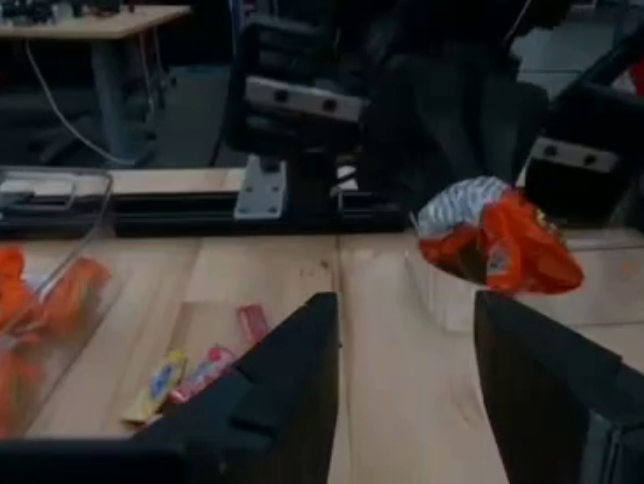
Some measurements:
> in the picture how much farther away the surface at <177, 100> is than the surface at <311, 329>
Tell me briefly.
Close to 360.9 centimeters.
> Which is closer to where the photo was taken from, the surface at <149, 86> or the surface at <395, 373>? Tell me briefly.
Closer: the surface at <395, 373>
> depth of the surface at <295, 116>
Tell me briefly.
24.0 centimeters from the camera.
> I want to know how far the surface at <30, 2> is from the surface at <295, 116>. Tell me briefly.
~254.5 centimeters
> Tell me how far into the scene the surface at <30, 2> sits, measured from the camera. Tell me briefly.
230.1 centimeters, roughly.
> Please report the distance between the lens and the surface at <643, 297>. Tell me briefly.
Approximately 49.6 centimeters.
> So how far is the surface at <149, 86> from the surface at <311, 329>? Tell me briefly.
Roughly 347.3 centimeters in a straight line.
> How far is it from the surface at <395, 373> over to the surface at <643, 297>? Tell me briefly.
About 25.0 centimeters.
